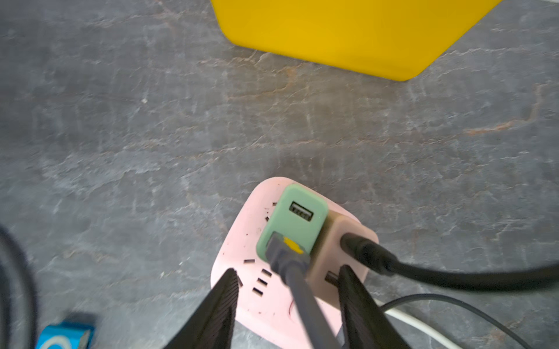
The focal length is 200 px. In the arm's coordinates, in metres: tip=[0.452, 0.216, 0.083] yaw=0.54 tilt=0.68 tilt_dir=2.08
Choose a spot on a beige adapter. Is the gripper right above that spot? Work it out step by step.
Beige adapter: pixel (329, 257)
Going straight down, the gripper lands at: (284, 281)
Error right in the picture: about 0.020 m
Error up in the picture: about 0.012 m
Picture right, in the arm's axes = (cos(yaw), sin(yaw)) = (cos(0.54), sin(0.54)) = (0.858, 0.514)
Picture up, in the arm's axes = (-sin(yaw), cos(yaw)) = (-0.514, 0.858)
Move = error right * picture right + error up * picture up = 0.020 * (0.858, 0.514) + 0.012 * (-0.514, 0.858) = (0.011, 0.021) m
Target = tip + move = (0.452, 0.216) + (0.011, 0.021) = (0.463, 0.237) m
Length of the move = sqrt(0.011^2 + 0.021^2) = 0.024 m
Lined up (within 0.02 m)? 0.024 >= 0.02, so no
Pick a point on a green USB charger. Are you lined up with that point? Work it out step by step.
Green USB charger: pixel (300, 213)
Going straight down, the gripper lands at: (284, 281)
Error right in the picture: about 0.008 m
Error up in the picture: about 0.030 m
Picture right, in the arm's axes = (cos(yaw), sin(yaw)) = (cos(0.54), sin(0.54)) = (0.858, 0.514)
Picture up, in the arm's axes = (-sin(yaw), cos(yaw)) = (-0.514, 0.858)
Move = error right * picture right + error up * picture up = 0.008 * (0.858, 0.514) + 0.030 * (-0.514, 0.858) = (-0.009, 0.030) m
Target = tip + move = (0.452, 0.216) + (-0.009, 0.030) = (0.443, 0.246) m
Length of the move = sqrt((-0.009)^2 + 0.030^2) = 0.031 m
Lined up (within 0.02 m)? 0.031 >= 0.02, so no
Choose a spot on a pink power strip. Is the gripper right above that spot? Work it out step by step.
Pink power strip: pixel (266, 310)
Going straight down, the gripper lands at: (284, 281)
Error right in the picture: about -0.010 m
Error up in the picture: about -0.027 m
Picture right, in the arm's axes = (cos(yaw), sin(yaw)) = (cos(0.54), sin(0.54)) = (0.858, 0.514)
Picture up, in the arm's axes = (-sin(yaw), cos(yaw)) = (-0.514, 0.858)
Move = error right * picture right + error up * picture up = -0.010 * (0.858, 0.514) + (-0.027) * (-0.514, 0.858) = (0.005, -0.028) m
Target = tip + move = (0.452, 0.216) + (0.005, -0.028) = (0.457, 0.188) m
Length of the move = sqrt(0.005^2 + (-0.028)^2) = 0.028 m
Lined up (within 0.02 m)? 0.028 >= 0.02, so no
